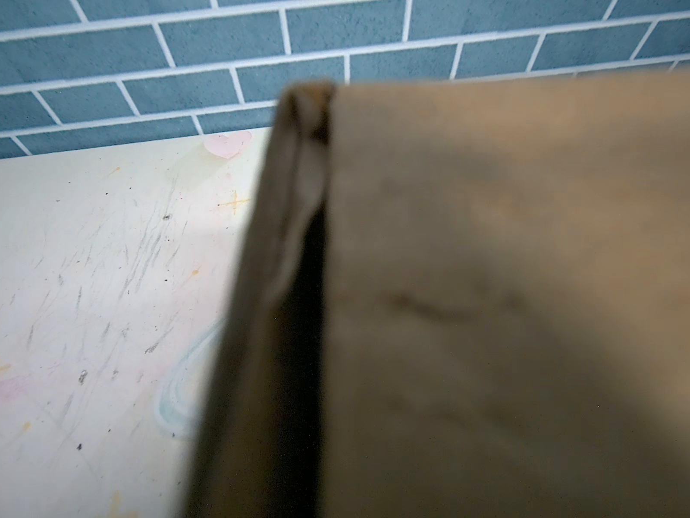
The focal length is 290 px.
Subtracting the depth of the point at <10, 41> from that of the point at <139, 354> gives -10.5 cm.
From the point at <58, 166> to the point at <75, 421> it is 28.4 cm.
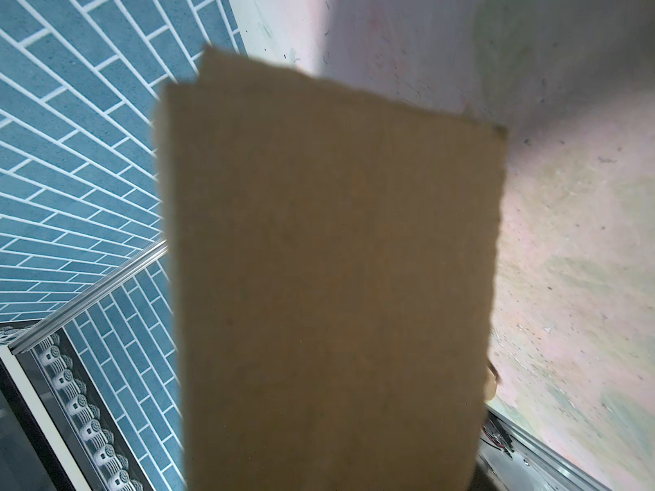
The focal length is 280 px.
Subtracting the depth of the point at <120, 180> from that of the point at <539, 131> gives -49.8 cm.
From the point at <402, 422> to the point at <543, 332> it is 18.5 cm.
